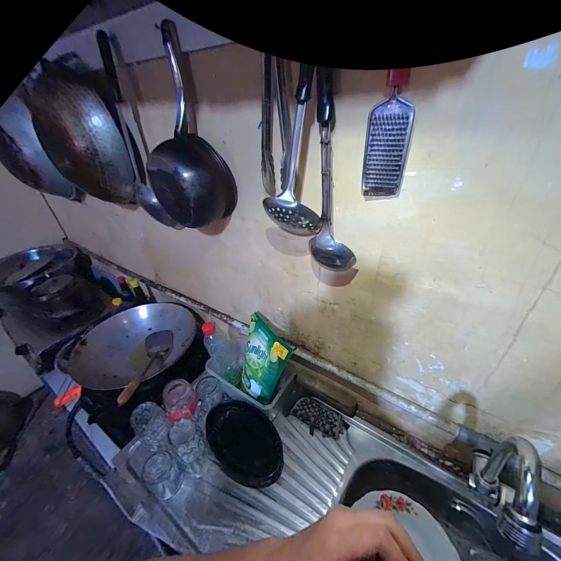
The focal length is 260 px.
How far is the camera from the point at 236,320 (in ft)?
2.811

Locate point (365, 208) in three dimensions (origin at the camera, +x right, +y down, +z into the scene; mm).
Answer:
(141, -119, 434)

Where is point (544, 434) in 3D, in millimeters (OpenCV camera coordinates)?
(456, 266, 451)

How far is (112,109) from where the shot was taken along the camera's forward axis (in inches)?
24.58

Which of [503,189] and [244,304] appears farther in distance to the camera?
[244,304]

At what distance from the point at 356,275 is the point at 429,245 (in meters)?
0.141

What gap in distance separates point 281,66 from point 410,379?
61.5cm

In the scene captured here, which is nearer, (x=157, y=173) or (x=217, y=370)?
(x=157, y=173)

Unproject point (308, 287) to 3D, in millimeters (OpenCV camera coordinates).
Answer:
(63, 17, 597)

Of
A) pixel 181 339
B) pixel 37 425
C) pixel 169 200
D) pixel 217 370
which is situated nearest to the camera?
pixel 169 200

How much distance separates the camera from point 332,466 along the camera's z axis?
0.620m

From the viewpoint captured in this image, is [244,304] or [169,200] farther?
[244,304]

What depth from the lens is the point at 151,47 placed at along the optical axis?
0.571 metres

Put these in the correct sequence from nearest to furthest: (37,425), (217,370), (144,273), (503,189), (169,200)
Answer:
(503,189) < (169,200) < (217,370) < (144,273) < (37,425)

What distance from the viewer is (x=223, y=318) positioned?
858 mm

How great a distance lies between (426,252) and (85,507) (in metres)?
1.838

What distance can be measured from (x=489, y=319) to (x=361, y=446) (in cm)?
44.4

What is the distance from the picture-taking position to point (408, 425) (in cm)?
62.6

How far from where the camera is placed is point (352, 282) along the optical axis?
1.708 feet

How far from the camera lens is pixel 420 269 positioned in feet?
1.398

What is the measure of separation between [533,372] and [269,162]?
55.3 cm

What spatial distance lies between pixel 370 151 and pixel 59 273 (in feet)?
5.167

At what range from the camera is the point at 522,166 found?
0.993ft
